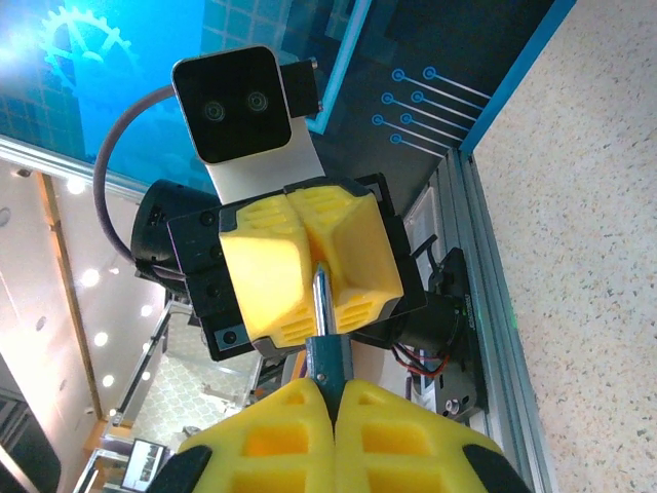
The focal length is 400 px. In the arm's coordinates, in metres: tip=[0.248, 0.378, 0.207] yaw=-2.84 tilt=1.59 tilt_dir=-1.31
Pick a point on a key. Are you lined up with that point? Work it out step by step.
Key: at (322, 304)
Spot straight below the gripper: right of the picture
Gap right in the picture ≈ 0.017 m, after correcting for the viewing angle (in raw pixels, the point is left of the landing spot)
Gap up in the picture ≈ 0.011 m
Picture right, in the arm's axes = (cos(yaw), sin(yaw)) = (cos(-2.84), sin(-2.84)) = (-0.955, -0.297)
Picture up, in the arm's axes = (-sin(yaw), cos(yaw)) = (0.297, -0.955)
Move = gap right * picture right + gap up * picture up = 0.017 * (-0.955, -0.297) + 0.011 * (0.297, -0.955) = (-0.013, -0.016) m
New position = tip + move = (0.248, 0.378) + (-0.013, -0.016) = (0.235, 0.362) m
Distance to move = sqrt((-0.013)^2 + (-0.016)^2) = 0.021 m
Lined up (within 0.02 m)? 0.021 >= 0.02, so no
